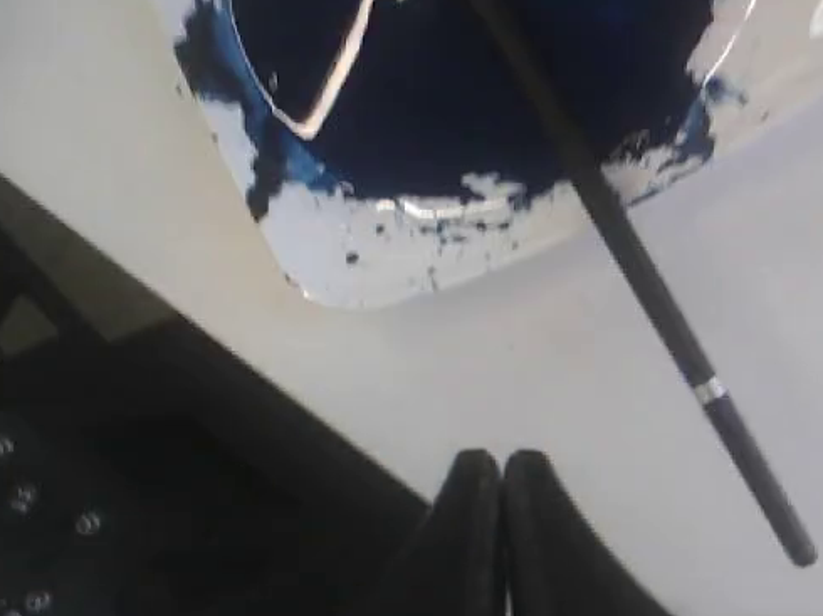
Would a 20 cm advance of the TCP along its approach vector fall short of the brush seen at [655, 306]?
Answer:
no
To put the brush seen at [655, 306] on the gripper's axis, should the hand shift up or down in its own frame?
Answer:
down
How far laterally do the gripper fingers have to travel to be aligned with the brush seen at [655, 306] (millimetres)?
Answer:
right by 59 mm
